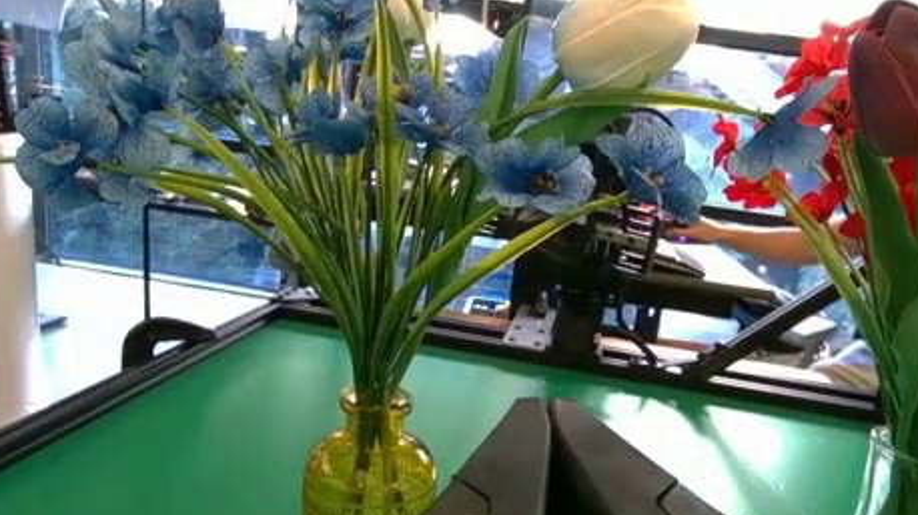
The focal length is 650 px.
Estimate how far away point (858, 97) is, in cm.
19.7
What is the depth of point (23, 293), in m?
2.124
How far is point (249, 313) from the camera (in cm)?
78.1
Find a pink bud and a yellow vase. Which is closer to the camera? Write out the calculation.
Pink bud: at (914, 79), depth ~ 18.7 cm
Yellow vase: at (371, 467), depth ~ 29.3 cm
Depths: 18.7 < 29.3
Closer: pink bud
